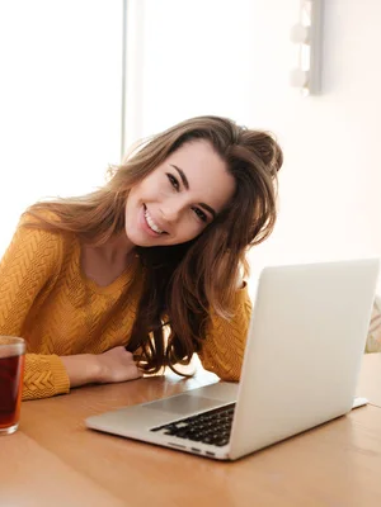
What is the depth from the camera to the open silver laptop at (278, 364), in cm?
87.2
